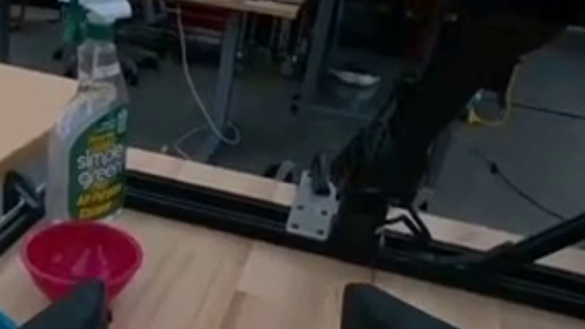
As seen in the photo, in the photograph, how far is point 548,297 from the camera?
31.74 inches

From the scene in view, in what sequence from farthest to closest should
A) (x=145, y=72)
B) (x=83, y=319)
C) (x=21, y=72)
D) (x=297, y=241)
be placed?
1. (x=145, y=72)
2. (x=21, y=72)
3. (x=297, y=241)
4. (x=83, y=319)

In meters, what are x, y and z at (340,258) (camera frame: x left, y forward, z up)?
(-0.055, 0.825, -0.114)

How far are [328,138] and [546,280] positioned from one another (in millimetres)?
2809

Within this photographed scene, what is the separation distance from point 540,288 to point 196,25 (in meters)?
3.549

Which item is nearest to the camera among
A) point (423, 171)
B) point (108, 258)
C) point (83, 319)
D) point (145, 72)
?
point (83, 319)

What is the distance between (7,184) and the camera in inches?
31.38

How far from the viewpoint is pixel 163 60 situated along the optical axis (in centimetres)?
442.3

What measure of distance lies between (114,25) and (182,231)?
10.42 inches

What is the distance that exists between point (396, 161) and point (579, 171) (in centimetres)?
342.0

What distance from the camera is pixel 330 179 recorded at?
866 millimetres

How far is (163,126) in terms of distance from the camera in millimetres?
3399

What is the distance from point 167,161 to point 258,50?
3739 millimetres

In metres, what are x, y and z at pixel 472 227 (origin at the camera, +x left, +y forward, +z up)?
(-0.238, 0.951, -0.087)

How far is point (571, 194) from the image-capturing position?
3.507m

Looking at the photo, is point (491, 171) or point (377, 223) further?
point (491, 171)

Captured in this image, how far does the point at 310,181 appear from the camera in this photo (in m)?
0.883

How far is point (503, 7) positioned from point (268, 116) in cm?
331.0

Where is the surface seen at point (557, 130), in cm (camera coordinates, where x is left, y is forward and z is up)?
(-161.0, 447.9, 20.2)

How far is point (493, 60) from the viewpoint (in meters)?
0.586

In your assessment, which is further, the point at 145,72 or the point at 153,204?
the point at 145,72

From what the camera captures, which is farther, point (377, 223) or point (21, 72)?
point (21, 72)

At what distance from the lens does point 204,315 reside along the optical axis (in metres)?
0.664
